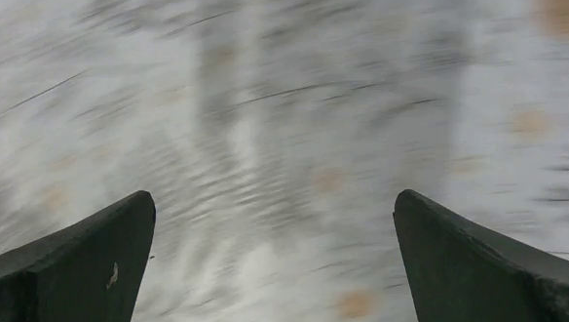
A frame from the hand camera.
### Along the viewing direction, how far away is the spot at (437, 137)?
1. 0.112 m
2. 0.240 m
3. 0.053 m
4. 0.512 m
2

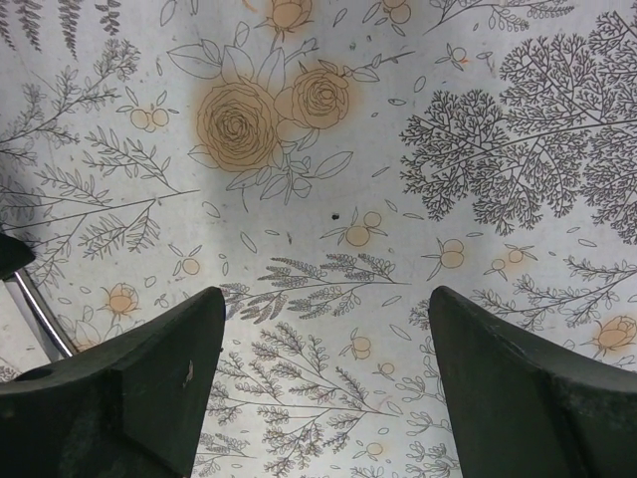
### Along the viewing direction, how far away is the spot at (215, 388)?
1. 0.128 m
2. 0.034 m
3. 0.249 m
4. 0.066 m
3

